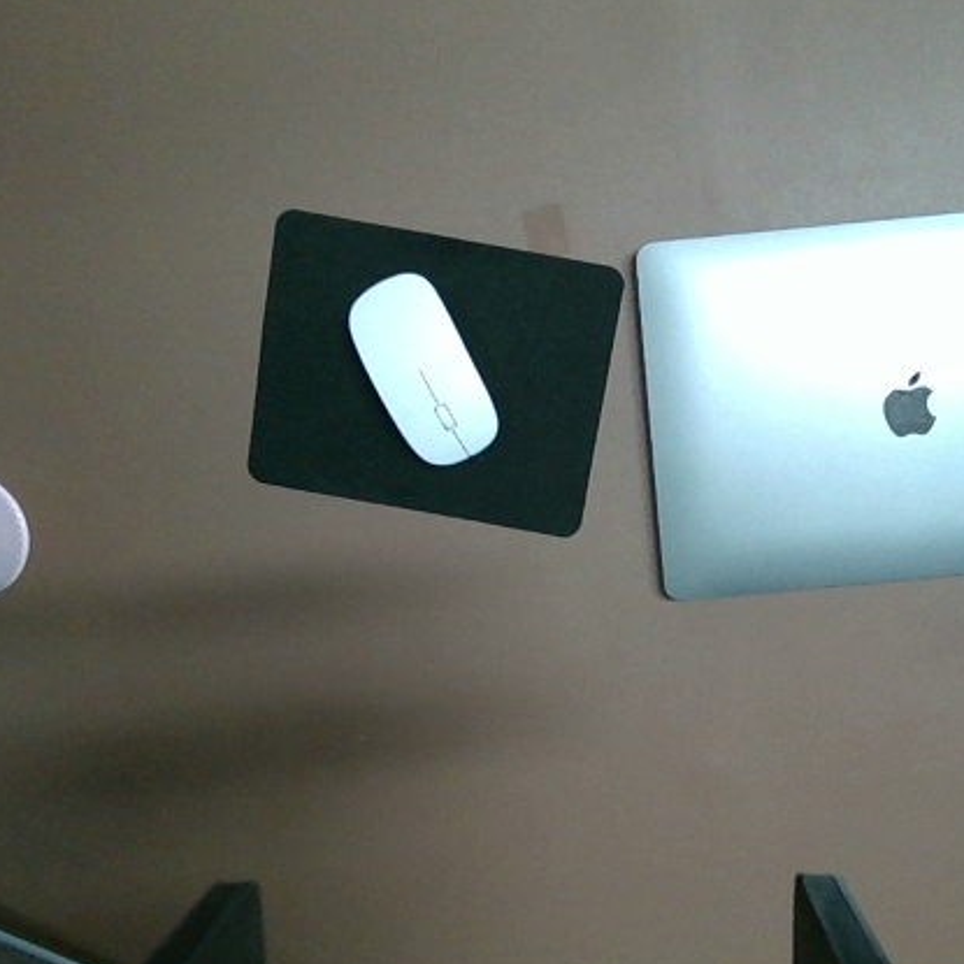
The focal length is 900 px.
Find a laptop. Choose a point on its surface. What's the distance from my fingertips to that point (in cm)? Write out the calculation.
Where the fingertips would meet: pixel (534, 898), depth ≈ 16.4 cm
Laptop: pixel (895, 398), depth ≈ 53.1 cm
Ahead = object depth − fingertip depth = 53.1 − 16.4 = 36.7 cm
Right of the fingertips ≈ 19.1 cm
Down from the fingertips ≈ -15.7 cm
Total distance = √(ahead² + right² + down²) = √(36.7² + 19.1² + (-15.7)²) = 44.3 cm
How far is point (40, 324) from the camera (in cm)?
53.7
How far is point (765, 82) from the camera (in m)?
0.507
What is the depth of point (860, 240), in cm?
51.6
